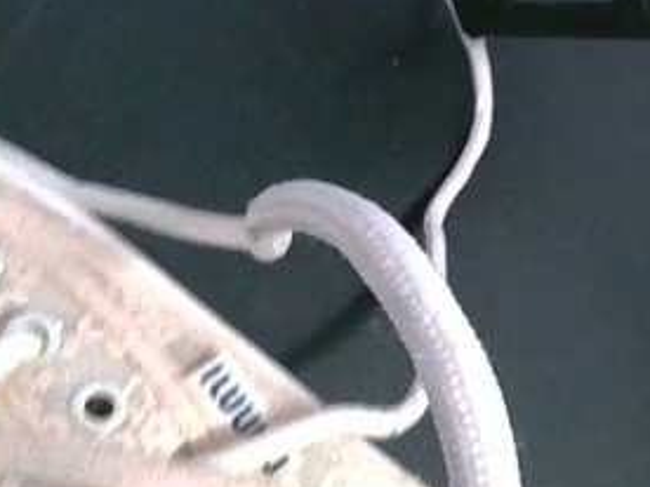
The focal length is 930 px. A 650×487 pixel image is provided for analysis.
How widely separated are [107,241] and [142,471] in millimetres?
43

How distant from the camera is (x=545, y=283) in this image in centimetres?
27.4

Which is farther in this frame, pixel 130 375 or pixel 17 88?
pixel 17 88

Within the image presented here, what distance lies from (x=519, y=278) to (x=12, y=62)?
0.14 m

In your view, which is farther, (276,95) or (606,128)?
(606,128)

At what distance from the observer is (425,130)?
0.27 meters

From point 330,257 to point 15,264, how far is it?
98 mm

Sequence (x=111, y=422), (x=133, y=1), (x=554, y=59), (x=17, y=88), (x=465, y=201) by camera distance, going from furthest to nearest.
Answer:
1. (x=554, y=59)
2. (x=465, y=201)
3. (x=133, y=1)
4. (x=17, y=88)
5. (x=111, y=422)

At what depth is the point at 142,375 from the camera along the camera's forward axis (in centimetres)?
16.1

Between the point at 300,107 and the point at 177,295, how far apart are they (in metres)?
0.10

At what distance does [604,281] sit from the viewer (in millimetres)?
285

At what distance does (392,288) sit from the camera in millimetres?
86

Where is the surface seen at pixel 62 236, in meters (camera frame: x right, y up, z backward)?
(-0.045, 0.001, -0.169)

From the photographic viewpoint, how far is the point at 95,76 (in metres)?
0.23

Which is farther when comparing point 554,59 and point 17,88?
point 554,59

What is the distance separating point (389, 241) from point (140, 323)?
8.6 cm

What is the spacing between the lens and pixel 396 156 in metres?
0.27

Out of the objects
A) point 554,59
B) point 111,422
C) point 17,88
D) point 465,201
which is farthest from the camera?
point 554,59

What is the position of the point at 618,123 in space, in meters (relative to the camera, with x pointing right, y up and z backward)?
(0.102, 0.042, -0.313)

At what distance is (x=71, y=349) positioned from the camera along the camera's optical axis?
6.23 inches

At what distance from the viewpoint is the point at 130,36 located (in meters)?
0.24

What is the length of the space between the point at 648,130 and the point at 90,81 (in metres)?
0.19

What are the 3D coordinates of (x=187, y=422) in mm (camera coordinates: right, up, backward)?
(-23, -30, -160)
